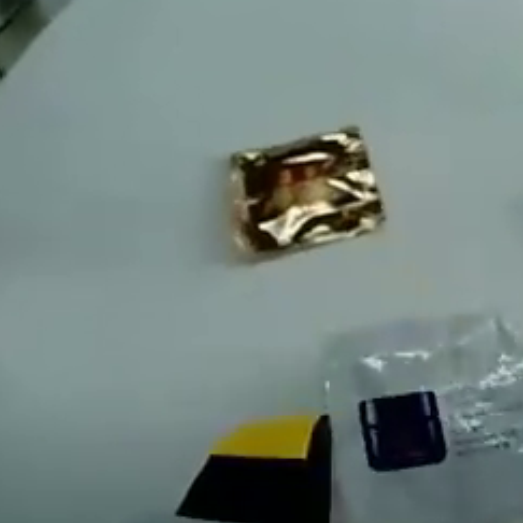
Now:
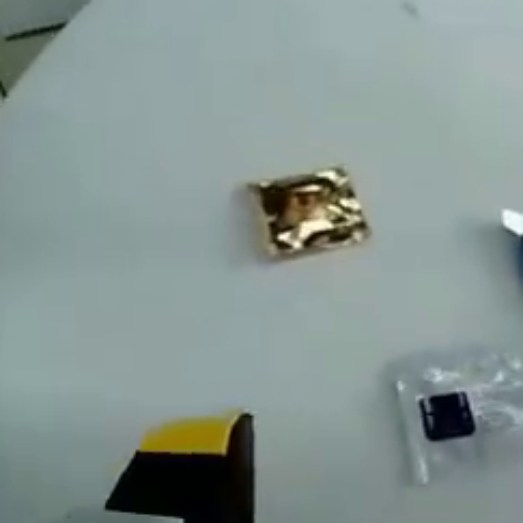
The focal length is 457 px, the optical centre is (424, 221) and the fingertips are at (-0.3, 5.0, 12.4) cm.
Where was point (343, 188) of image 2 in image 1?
[355, 155]
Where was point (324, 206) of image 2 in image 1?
[325, 182]
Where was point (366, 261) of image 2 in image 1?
[386, 252]
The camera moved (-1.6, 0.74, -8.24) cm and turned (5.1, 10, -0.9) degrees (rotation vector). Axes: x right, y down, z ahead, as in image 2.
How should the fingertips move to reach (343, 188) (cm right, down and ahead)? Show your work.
Match in image 1: (355, 155)
Lens distortion: small
Corrected for the turn = (355, 155) rotated by (-5.1, -10, 0.9) degrees = (272, 193)
Disparity in x = 272 − 343 = -71 px
Pixels from centre = 272 − 424 = -152 px
Depth = (focal length × move right − pixels from centre × move ahead) ÷ disparity = (457 × (-1.6) − (-152) × (-8.24)) ÷ (-71) = (-731.2 − 1252.48) ÷ (-71) = -1983.68 ÷ (-71) = 27.9 cm
Right of the camera ≈ -5.1 cm
Down from the camera ≈ -2.0 cm
Offset = (right, down, depth) − fingertips = (-5.1, -2.0, 27.9) − (-0.3, 5.0, 12.4) = (-4.8, -7.0, 15.5) cm
If I closed now, would that point be between the fingertips? no
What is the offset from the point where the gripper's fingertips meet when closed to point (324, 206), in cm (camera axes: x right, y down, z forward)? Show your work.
Match in image 1: (325, 182)
Lens distortion: small
Corrected for the turn = (325, 182) rotated by (-5.1, -10, 0.9) degrees = (238, 220)
Disparity in x = 238 − 324 = -86 px
Pixels from centre = 238 − 424 = -186 px
Depth = (focal length × move right − pixels from centre × move ahead) ÷ disparity = (457 × (-1.6) − (-186) × (-8.24)) ÷ (-86) = (-731.2 − 1532.64) ÷ (-86) = -2263.84 ÷ (-86) = 26.3 cm
Right of the camera ≈ -5.9 cm
Down from the camera ≈ -0.8 cm
Offset = (right, down, depth) − fingertips = (-5.9, -0.8, 26.3) − (-0.3, 5.0, 12.4) = (-5.6, -5.8, 13.9) cm
If I closed now, would that point be between the fingertips? no
